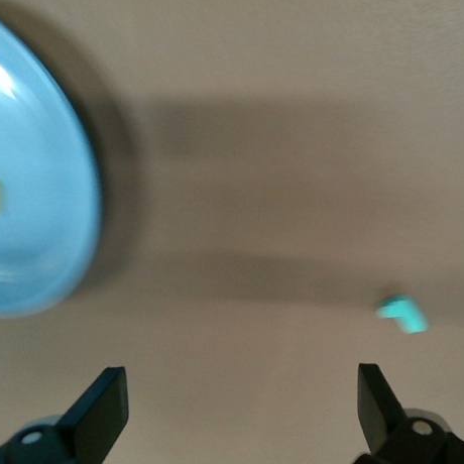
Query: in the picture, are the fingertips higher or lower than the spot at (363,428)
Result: higher
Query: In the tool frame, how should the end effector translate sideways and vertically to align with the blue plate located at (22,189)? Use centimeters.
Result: 14.8 centimeters to the left; 7.8 centimeters up
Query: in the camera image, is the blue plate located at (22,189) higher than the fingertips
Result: yes
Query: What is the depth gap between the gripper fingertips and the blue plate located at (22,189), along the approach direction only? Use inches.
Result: 3.6 inches
